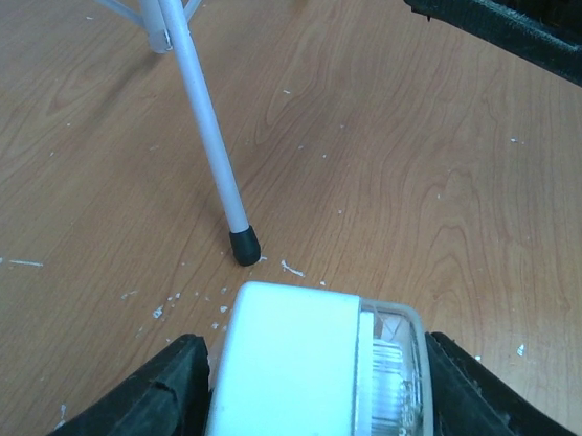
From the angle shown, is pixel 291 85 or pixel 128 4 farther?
pixel 128 4

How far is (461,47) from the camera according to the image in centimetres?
45.7

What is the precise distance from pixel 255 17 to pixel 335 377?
48.2 cm

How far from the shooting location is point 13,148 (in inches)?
14.00

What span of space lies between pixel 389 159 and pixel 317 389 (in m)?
0.308

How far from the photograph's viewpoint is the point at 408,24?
1.573 ft

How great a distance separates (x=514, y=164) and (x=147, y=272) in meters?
0.325

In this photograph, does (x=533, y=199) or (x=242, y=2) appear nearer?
(x=533, y=199)

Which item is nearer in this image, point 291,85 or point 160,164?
point 160,164

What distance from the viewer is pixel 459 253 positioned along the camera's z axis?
0.311 meters

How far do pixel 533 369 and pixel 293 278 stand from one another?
0.171 meters

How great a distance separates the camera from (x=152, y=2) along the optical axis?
0.338 metres

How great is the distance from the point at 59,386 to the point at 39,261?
0.093 metres

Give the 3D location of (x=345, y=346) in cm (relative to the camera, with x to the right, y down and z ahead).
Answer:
(1.1, 2.6, 8.2)

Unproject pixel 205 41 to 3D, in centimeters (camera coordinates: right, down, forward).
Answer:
(-9.4, -19.5, 44.8)

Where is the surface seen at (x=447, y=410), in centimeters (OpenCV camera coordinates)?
(2.9, 3.5, 7.4)

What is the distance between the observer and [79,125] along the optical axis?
0.373m

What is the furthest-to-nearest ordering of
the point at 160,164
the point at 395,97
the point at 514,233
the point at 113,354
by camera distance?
the point at 395,97, the point at 160,164, the point at 514,233, the point at 113,354

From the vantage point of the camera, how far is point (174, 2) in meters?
0.239

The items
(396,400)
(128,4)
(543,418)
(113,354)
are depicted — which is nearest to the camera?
(543,418)

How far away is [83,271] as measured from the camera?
295 millimetres

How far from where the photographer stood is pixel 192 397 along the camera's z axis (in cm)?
8.5

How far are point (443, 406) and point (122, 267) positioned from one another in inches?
10.54
